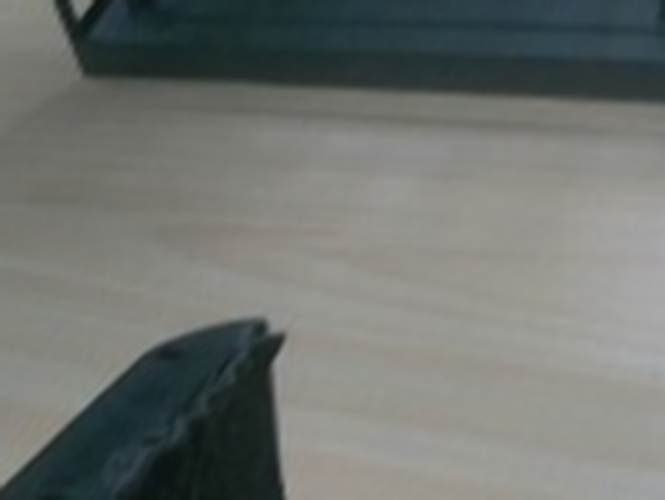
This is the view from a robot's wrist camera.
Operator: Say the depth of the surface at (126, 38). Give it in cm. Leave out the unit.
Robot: 36.4
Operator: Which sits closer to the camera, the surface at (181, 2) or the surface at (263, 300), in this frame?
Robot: surface at (263, 300)
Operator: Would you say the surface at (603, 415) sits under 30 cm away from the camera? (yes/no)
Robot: yes
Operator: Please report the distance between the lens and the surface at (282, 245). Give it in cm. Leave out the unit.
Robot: 25.7
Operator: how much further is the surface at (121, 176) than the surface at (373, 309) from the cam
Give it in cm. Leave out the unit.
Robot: 7.9
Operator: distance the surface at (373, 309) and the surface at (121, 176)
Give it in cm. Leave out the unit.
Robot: 11.0
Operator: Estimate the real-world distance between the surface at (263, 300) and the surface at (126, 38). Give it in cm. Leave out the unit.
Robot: 15.9
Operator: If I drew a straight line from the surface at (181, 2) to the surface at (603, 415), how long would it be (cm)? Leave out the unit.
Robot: 24.1
